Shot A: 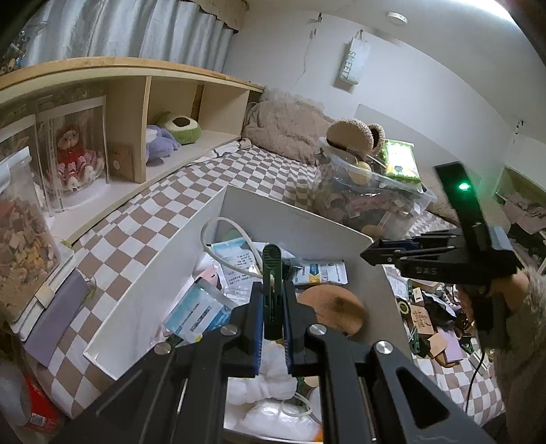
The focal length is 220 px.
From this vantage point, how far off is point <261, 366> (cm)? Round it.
about 16 centimetres
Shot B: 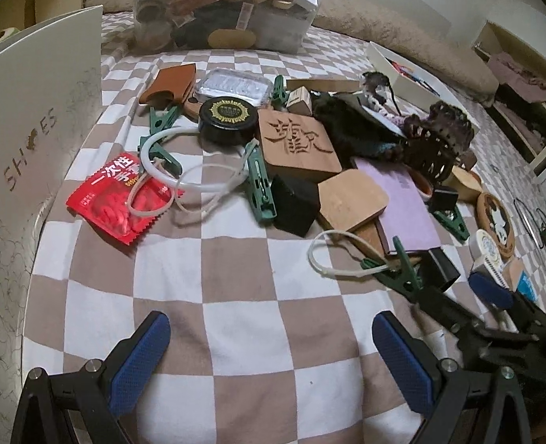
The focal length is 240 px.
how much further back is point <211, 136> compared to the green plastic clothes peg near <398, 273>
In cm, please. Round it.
about 3 centimetres
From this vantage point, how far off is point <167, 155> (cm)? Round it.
about 15 centimetres
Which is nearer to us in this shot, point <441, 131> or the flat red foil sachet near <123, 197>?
the flat red foil sachet near <123, 197>
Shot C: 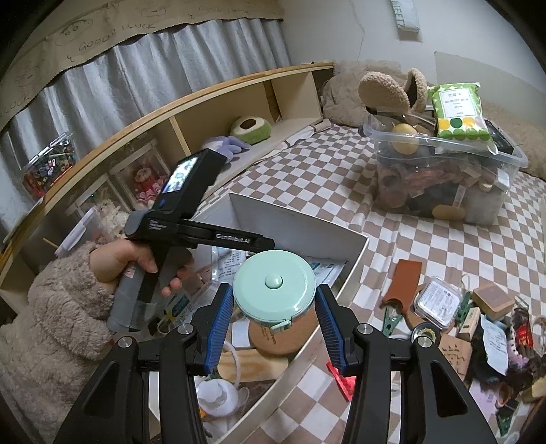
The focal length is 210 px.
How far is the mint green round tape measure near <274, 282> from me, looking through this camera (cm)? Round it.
about 11 centimetres
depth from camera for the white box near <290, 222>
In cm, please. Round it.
about 29 centimetres
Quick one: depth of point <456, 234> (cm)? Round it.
about 28 centimetres
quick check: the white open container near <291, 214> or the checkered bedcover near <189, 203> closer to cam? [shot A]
the white open container
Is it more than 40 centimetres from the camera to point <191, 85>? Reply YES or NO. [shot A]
YES
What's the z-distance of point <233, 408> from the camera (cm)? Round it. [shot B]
about 8 centimetres
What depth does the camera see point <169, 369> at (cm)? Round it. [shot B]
about 9 centimetres
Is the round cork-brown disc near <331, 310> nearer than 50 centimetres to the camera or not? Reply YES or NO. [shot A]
YES
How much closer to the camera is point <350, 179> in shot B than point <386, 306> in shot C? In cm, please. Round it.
8 centimetres
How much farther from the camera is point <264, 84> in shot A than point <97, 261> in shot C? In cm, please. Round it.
96 centimetres
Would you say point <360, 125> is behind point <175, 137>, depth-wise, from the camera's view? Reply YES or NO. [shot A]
NO
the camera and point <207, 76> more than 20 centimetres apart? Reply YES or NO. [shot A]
YES
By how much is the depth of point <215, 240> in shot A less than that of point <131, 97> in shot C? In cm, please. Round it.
22 centimetres
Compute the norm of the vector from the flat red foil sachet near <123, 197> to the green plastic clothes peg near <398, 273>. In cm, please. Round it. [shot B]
about 18 centimetres
